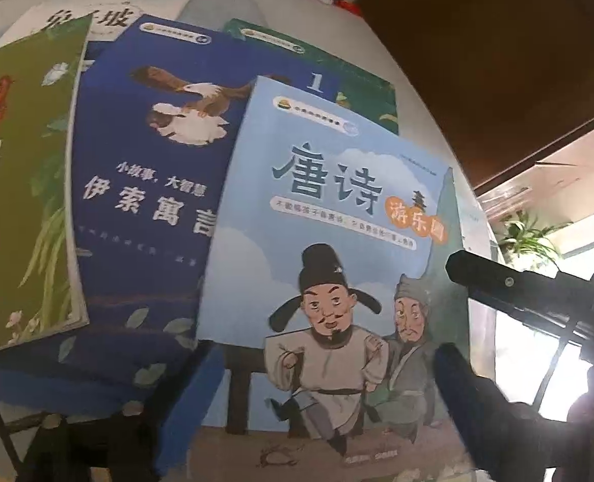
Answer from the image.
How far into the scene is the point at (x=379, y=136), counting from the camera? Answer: about 20.0 centimetres
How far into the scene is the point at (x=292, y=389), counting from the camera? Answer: about 12.7 centimetres
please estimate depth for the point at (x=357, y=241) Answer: about 16.5 centimetres
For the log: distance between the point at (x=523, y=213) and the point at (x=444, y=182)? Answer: about 141.7 centimetres
